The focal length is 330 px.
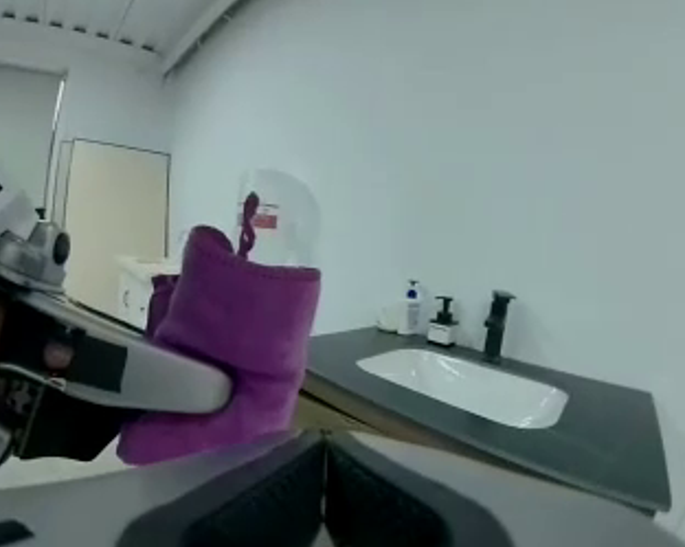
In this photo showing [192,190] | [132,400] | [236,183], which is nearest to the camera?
[132,400]

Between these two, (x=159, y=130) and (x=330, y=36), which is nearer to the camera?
(x=330, y=36)

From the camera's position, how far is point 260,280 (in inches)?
5.59

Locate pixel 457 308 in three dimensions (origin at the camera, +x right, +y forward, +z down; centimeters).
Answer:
(35.3, 99.1, 10.8)

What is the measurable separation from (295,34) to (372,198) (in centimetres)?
115.6

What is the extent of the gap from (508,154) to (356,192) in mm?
581

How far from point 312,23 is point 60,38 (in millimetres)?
3067

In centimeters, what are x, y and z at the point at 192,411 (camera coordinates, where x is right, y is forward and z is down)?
(-6.9, 13.9, 6.5)

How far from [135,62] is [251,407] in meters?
4.16

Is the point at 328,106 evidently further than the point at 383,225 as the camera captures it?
Yes

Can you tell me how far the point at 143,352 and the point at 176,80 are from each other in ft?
12.73

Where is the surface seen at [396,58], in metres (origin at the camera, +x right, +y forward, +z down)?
(0.215, 1.135, -0.823)

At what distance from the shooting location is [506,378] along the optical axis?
0.74 meters

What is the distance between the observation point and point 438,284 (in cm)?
103.8

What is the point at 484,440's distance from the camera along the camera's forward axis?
1.546 ft

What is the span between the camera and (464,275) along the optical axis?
0.98 meters

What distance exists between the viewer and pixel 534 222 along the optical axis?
2.742 ft

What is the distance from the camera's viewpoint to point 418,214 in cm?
108.8

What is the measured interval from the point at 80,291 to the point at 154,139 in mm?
1683

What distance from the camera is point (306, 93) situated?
4.909ft

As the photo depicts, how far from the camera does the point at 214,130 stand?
2.21m

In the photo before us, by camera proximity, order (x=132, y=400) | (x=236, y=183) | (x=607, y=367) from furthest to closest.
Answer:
(x=236, y=183) → (x=607, y=367) → (x=132, y=400)

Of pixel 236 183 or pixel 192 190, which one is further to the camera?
pixel 192 190
